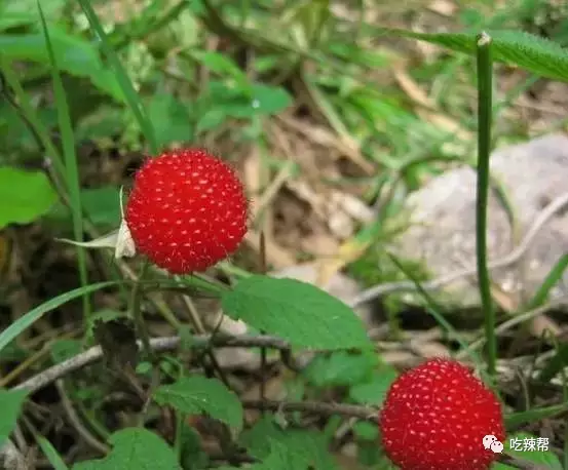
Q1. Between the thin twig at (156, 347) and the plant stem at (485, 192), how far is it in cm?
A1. 7.6 cm.

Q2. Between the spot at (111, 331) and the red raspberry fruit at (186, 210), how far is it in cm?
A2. 4.1 cm.

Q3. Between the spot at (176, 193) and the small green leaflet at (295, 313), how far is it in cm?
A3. 3.9 cm.

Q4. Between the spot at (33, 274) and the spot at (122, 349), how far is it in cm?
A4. 10.0 cm.

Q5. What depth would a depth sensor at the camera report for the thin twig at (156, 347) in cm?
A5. 29.7 cm.

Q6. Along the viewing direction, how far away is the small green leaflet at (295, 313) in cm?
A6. 26.9 cm.

